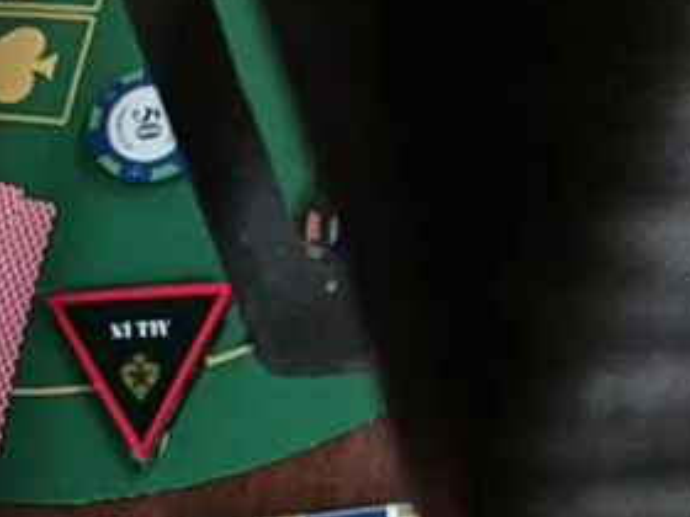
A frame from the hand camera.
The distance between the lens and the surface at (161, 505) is 248 mm.
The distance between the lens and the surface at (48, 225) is 265 mm.
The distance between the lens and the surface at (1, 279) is 261 mm.
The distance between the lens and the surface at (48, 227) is 265 mm.
